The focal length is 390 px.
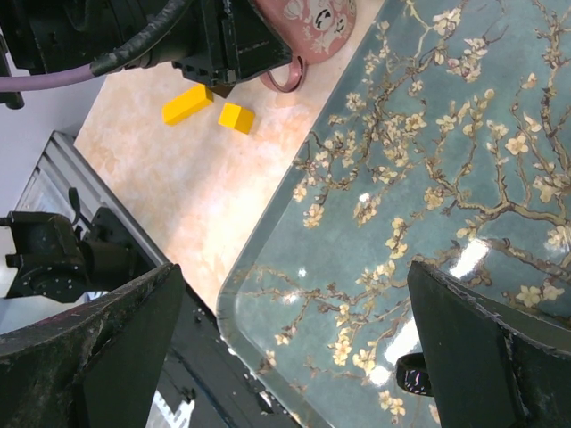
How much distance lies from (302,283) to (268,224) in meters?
0.072

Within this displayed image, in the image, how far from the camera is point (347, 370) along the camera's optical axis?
0.338 metres

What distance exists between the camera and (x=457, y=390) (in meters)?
0.101

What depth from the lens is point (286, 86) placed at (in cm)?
40.5

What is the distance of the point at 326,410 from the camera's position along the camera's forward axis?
34.5cm

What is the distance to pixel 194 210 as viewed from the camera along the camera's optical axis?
1.543 feet

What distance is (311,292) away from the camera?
0.366m

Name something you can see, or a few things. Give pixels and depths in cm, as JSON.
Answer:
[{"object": "tray", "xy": [426, 178], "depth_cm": 32.0}]

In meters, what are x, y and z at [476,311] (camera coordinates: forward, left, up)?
(0.092, -0.047, -0.024)

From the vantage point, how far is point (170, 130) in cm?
51.1

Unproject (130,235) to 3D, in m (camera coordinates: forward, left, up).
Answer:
(0.517, 0.203, -0.029)

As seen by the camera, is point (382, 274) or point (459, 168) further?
point (382, 274)

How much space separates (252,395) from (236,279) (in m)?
0.118

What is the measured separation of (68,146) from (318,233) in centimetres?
48.4

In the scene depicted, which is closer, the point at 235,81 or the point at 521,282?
the point at 521,282

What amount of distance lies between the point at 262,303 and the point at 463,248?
202 millimetres

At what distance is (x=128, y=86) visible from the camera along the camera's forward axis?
57.3 centimetres

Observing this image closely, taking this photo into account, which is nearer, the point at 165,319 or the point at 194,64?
the point at 165,319
